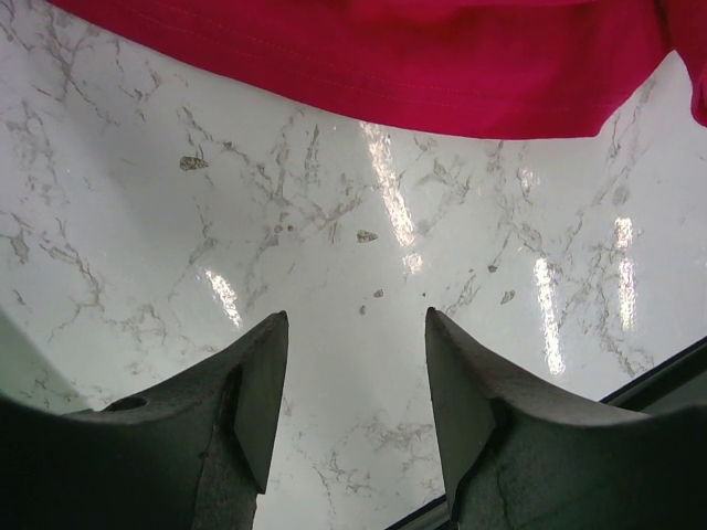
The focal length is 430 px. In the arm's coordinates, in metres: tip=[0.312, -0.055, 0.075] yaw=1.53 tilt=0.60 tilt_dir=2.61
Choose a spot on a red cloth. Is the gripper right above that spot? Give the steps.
Red cloth: at (482, 69)
Where the gripper would land: (313, 258)
Gap right in the picture ≈ 0.074 m
Gap up in the picture ≈ 0.084 m
Picture right, in the arm's axes = (cos(yaw), sin(yaw)) = (cos(1.53), sin(1.53)) = (0.041, 0.999)
Picture up, in the arm's axes = (-sin(yaw), cos(yaw)) = (-0.999, 0.041)
Move = gap right · picture right + gap up · picture up = 0.074 · (0.041, 0.999) + 0.084 · (-0.999, 0.041) = (-0.081, 0.077) m
Goal = tip + move = (0.312, -0.055) + (-0.081, 0.077) = (0.231, 0.022) m
Length of the move = √((-0.081)² + 0.077²) = 0.112 m
Lined up (within 0.02 m)? 0.112 ≥ 0.02, so no
